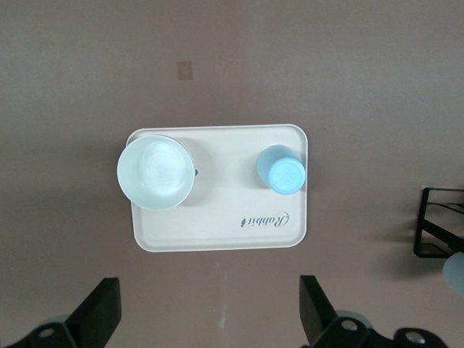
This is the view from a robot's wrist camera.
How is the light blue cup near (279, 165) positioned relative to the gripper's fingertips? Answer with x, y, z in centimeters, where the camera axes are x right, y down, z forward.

(8.0, -6.4, 27.2)

